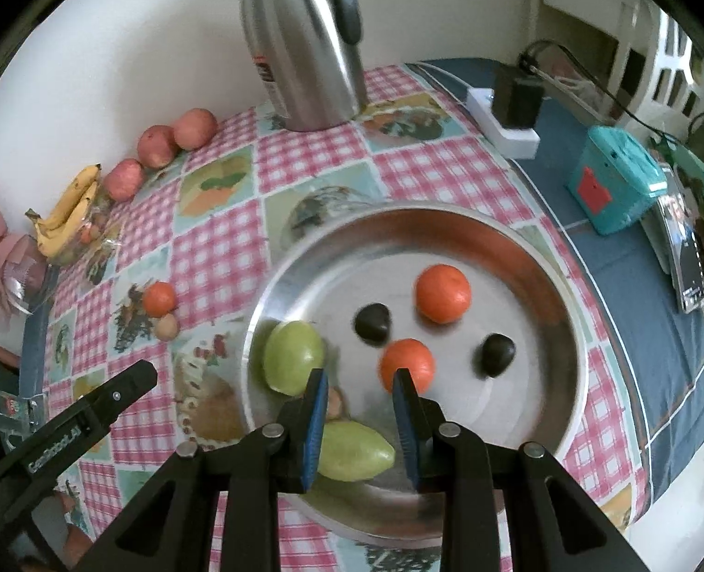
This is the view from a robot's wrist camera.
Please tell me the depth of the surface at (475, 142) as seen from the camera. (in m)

0.264 meters.

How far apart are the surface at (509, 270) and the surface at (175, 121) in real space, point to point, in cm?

53.8 centimeters.

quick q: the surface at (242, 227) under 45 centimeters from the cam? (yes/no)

Yes.

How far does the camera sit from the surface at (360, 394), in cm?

18.7 centimeters.

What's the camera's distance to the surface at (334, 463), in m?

0.124 meters.

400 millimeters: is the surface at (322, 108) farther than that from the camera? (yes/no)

No.

